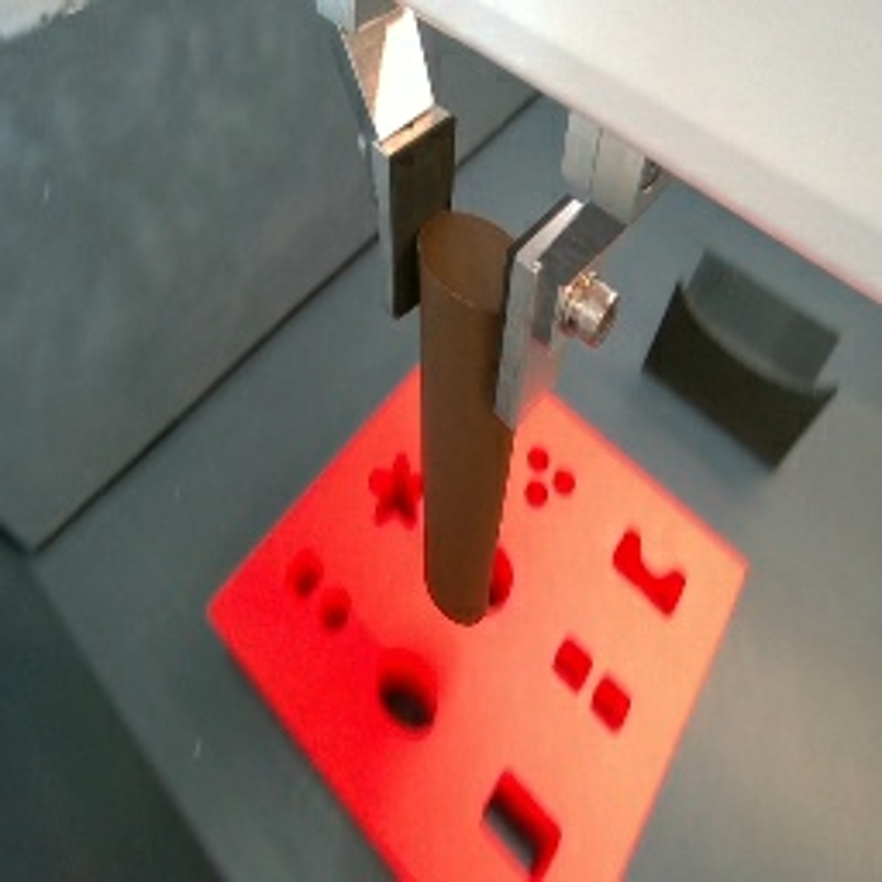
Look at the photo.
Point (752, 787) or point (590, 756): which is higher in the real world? point (590, 756)
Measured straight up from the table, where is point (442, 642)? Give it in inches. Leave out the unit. 1.9
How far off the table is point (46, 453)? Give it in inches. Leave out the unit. 1.3
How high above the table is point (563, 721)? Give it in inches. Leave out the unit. 1.9
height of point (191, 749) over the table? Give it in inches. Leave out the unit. 0.0
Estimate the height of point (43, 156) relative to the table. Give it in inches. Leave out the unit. 4.9
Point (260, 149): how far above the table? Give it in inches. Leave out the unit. 3.2
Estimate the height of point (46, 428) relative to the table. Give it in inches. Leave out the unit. 1.6
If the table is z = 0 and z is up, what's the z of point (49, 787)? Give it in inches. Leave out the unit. 3.0
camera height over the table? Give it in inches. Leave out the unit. 13.5
